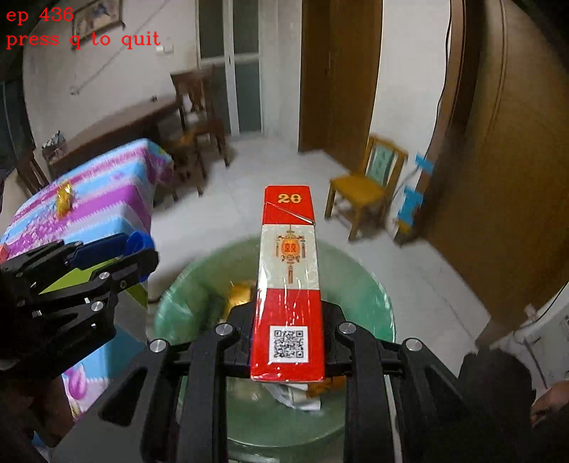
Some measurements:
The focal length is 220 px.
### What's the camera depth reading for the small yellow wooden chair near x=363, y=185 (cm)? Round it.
112 cm

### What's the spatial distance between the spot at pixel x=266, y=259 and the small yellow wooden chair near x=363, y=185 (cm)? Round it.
115 cm

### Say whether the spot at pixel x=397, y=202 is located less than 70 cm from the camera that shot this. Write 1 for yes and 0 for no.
0

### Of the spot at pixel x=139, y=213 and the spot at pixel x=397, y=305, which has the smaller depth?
the spot at pixel x=139, y=213

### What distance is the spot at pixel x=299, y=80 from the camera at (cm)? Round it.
155 cm

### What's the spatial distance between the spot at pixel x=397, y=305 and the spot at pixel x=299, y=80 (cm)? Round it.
184 cm

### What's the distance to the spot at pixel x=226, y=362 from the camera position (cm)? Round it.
6 cm

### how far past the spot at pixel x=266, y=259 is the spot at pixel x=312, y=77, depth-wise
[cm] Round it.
139 cm

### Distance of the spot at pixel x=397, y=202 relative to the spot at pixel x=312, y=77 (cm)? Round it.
128 cm

